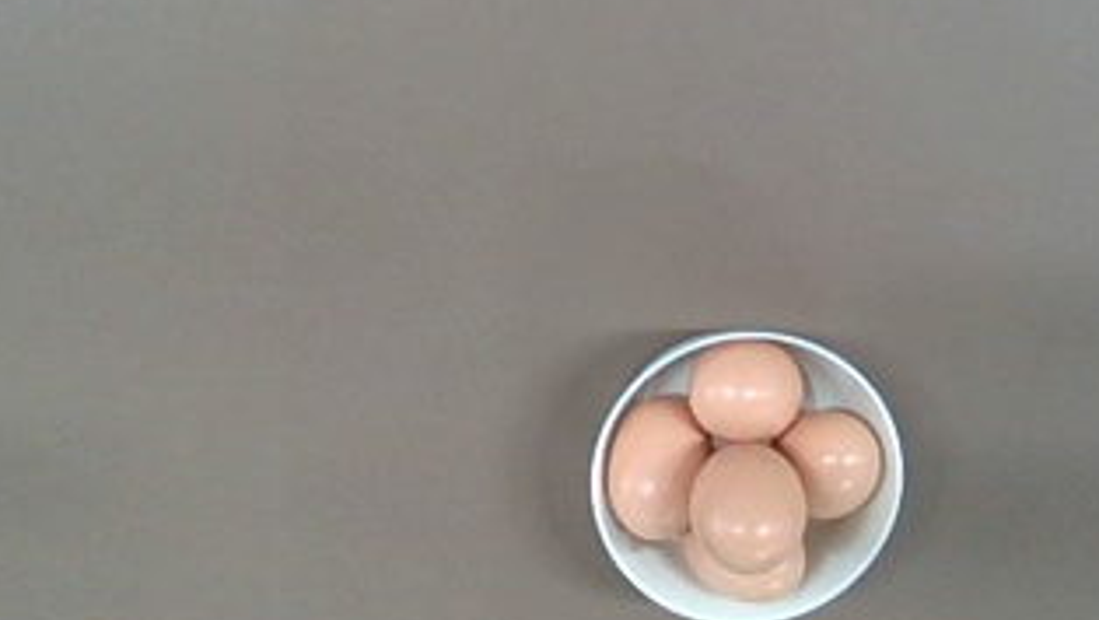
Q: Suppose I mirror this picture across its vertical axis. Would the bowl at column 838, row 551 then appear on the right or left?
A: left
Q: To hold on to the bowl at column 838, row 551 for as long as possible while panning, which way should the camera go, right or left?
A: right
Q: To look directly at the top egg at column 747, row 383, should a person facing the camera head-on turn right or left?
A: left
